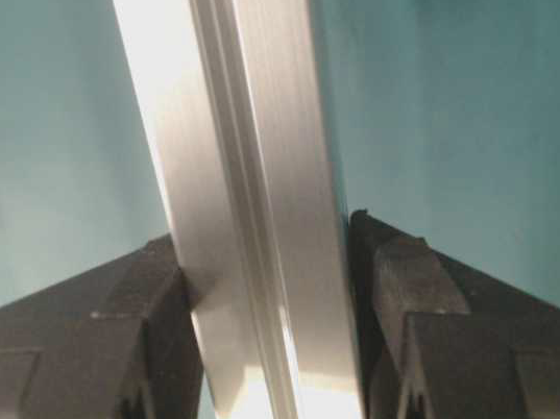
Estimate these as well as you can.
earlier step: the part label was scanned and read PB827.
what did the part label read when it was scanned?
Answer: PB827
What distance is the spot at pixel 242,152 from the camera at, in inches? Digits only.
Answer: 4.7
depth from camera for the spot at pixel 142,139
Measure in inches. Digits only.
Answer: 13.6
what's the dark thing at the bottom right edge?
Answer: a gripper finger
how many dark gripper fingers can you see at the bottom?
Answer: there are two dark gripper fingers.
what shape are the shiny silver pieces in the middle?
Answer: long flat strips
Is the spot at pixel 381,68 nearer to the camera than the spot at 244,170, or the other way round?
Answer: spot at 244,170
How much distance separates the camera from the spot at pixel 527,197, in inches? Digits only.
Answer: 13.5
